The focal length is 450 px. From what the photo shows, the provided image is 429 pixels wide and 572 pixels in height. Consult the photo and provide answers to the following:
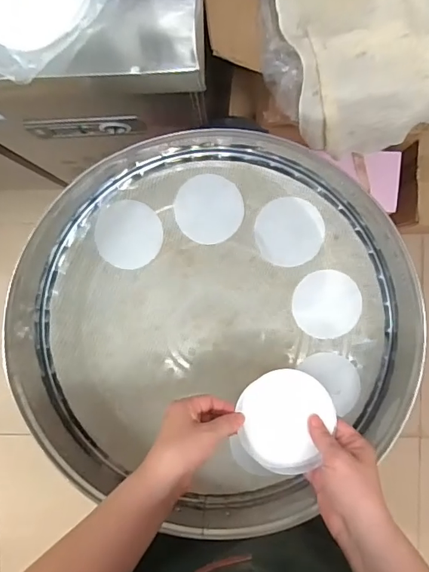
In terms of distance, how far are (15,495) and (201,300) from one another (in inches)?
44.61

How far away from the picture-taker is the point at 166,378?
0.64 meters

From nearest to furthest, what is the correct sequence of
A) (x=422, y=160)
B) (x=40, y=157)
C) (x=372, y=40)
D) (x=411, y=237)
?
1. (x=372, y=40)
2. (x=40, y=157)
3. (x=422, y=160)
4. (x=411, y=237)

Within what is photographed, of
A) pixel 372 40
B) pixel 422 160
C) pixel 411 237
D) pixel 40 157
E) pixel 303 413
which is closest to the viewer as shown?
pixel 303 413

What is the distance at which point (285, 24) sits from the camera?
635 mm

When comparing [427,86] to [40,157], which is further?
[40,157]

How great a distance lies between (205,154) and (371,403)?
1.396ft

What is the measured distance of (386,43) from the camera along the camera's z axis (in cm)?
61.1

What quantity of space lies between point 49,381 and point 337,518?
441 mm

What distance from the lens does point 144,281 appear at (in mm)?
644

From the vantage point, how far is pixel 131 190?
2.117 ft

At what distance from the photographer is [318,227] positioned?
2.076 feet

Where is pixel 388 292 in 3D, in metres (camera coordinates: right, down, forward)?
(0.245, 0.010, 0.634)

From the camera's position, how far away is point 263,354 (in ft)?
2.13

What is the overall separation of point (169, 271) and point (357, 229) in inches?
10.68

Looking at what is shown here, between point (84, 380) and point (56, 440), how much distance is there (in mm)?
98

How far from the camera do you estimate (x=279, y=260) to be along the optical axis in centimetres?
63.5

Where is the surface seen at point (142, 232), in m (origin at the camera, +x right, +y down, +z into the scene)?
(-0.103, -0.076, 0.646)

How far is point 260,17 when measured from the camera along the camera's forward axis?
0.62 metres

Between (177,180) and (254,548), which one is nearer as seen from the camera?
(254,548)

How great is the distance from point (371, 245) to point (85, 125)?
0.44 metres

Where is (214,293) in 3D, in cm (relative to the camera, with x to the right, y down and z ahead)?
(0.0, 1.1, 64.2)
